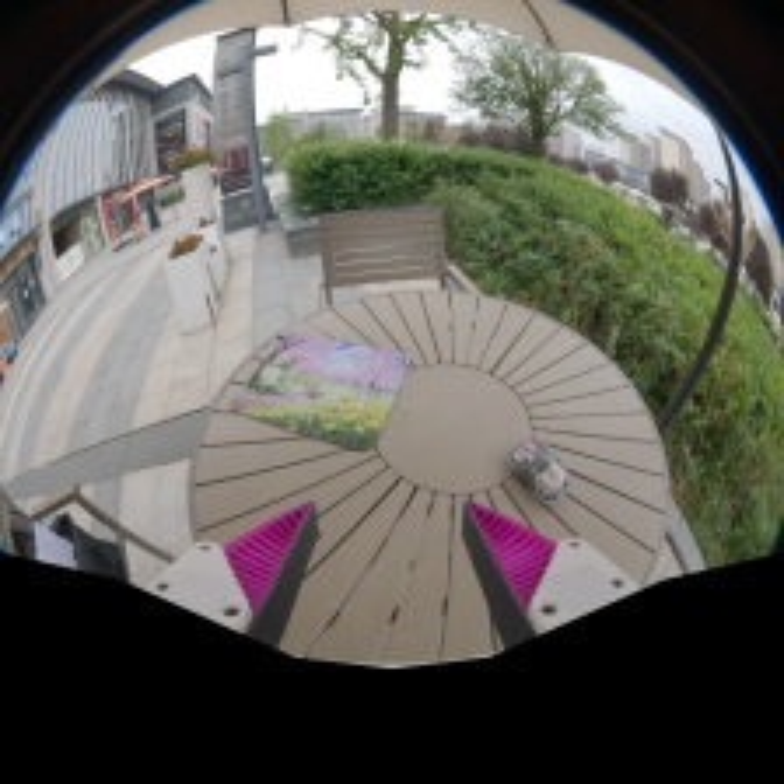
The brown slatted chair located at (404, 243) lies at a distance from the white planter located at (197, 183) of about 461.2 cm.
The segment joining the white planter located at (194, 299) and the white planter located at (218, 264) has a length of 84.8 cm.
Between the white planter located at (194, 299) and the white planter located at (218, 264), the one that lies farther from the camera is the white planter located at (218, 264).
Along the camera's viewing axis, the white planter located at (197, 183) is 317.6 cm out.
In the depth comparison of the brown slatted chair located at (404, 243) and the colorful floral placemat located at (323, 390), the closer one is the colorful floral placemat.
